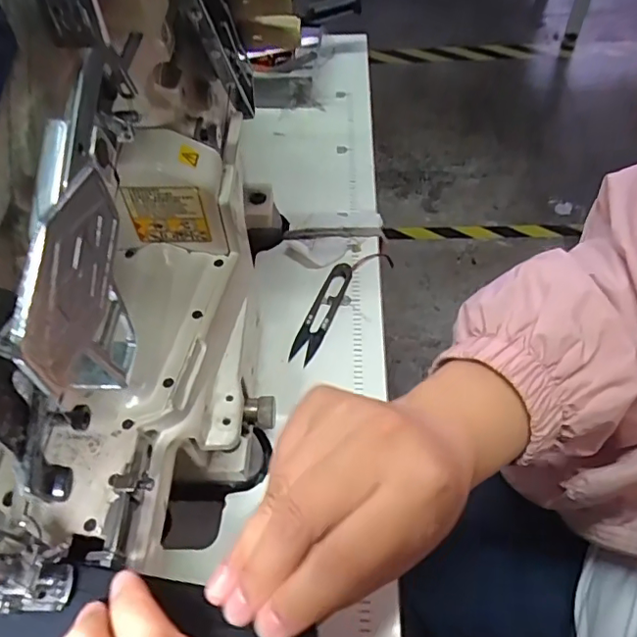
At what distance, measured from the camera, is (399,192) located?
209.5 cm

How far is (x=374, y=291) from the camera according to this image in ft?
1.542

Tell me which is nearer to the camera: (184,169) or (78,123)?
(78,123)

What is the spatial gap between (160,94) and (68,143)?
0.165 m

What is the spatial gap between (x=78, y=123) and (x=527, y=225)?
1837mm

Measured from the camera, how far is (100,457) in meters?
0.266

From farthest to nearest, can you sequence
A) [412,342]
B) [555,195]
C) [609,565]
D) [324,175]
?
[555,195], [412,342], [324,175], [609,565]

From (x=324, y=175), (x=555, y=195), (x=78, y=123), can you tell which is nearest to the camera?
(x=78, y=123)

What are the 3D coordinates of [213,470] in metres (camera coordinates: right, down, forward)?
(-0.067, 0.097, 0.350)

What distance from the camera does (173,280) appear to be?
0.321m

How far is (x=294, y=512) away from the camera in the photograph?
20.3 cm

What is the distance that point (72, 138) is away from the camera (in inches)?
6.20

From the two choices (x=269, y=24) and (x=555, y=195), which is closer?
(x=269, y=24)

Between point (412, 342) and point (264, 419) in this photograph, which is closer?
point (264, 419)

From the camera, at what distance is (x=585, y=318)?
29.4 cm

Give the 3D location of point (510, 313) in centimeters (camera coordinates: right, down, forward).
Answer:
(10.8, -0.3, 30.8)

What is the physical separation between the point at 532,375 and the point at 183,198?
0.686 feet

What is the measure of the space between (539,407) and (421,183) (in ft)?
6.009

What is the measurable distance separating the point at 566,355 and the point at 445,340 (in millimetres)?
1189

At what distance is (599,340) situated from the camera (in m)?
0.295

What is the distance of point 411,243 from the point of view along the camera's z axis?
177.8 cm

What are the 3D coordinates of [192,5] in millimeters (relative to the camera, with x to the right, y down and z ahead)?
(-60, -150, 263)

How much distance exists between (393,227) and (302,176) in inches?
50.20
